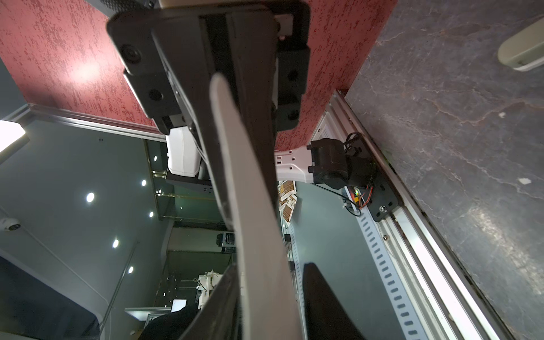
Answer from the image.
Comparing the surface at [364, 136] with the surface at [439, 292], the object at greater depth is the surface at [364, 136].
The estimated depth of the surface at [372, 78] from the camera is 47.1 cm.
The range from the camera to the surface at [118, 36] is 8.2 cm.
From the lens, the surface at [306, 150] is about 39.2 cm away.
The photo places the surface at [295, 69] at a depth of 11.7 cm.
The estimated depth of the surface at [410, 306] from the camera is 31.0 cm.
